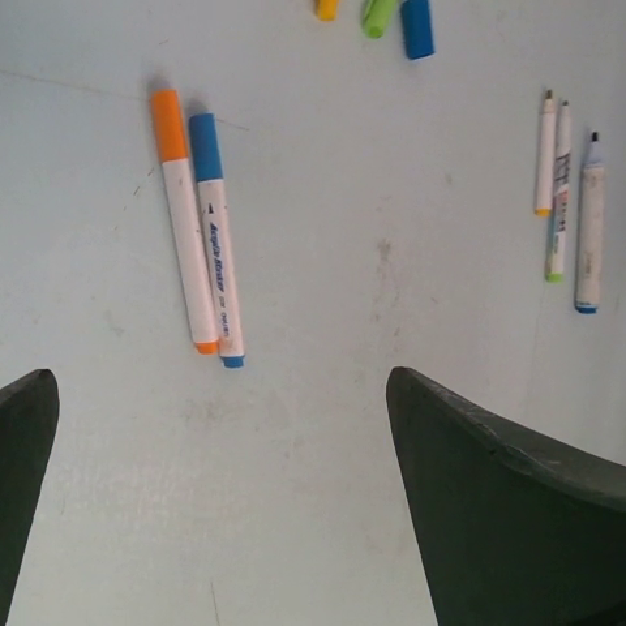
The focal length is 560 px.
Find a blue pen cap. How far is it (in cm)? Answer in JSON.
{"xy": [201, 123], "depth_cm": 26.0}
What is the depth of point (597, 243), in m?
0.429
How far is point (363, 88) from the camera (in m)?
0.314
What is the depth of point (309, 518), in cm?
32.9
